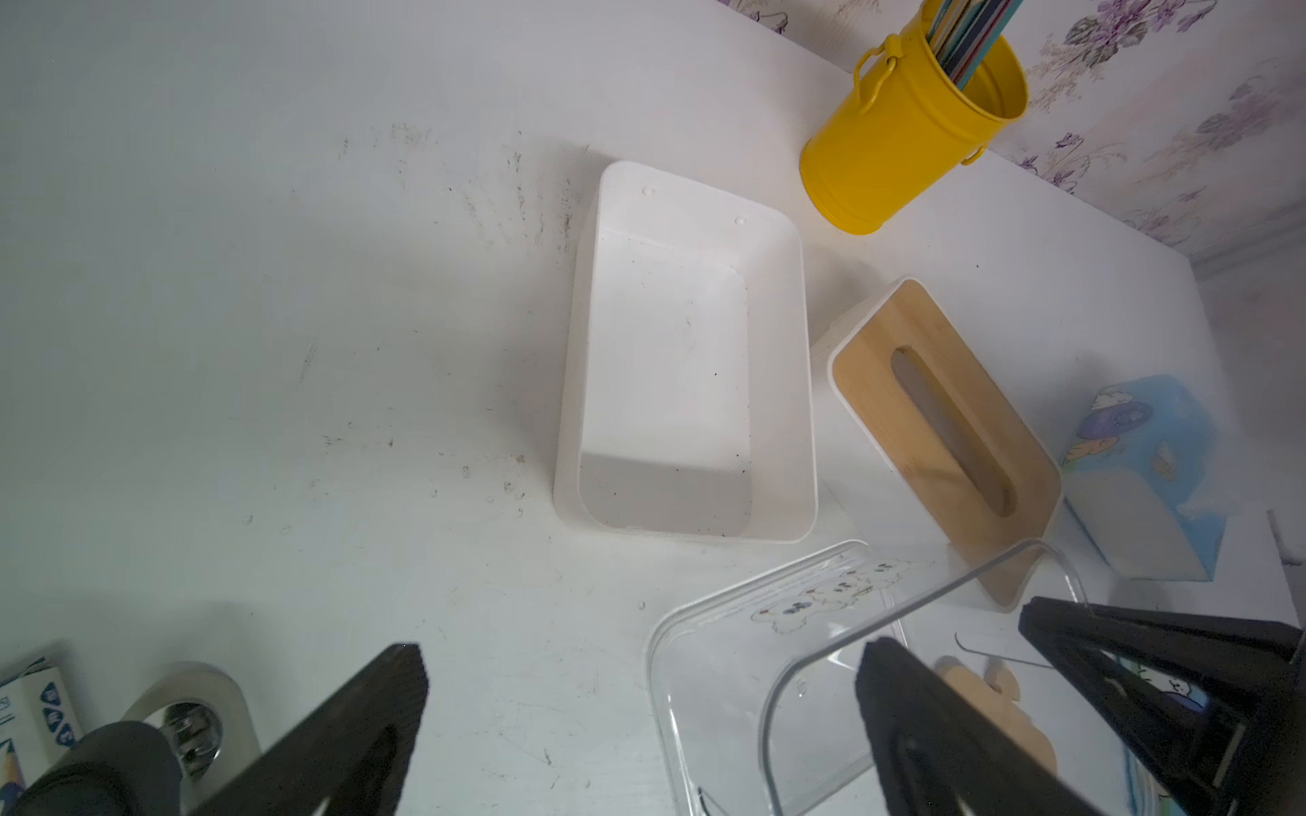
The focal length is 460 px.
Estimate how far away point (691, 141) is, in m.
0.346
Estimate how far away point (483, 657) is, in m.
0.214
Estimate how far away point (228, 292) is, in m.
0.216
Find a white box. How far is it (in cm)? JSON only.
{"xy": [686, 457], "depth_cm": 27.5}
